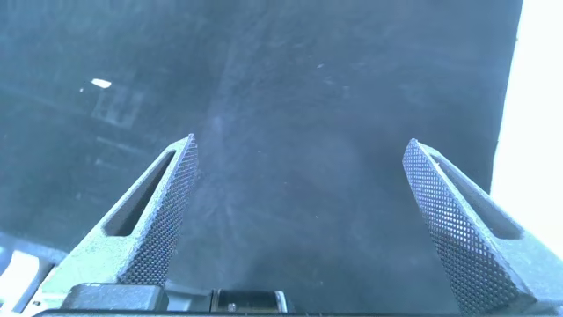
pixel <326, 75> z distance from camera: 0.35 metres
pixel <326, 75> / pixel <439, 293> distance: 0.28 metres
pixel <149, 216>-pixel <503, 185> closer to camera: pixel <149, 216>
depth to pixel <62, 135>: 0.33 metres
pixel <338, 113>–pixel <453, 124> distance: 0.14 metres
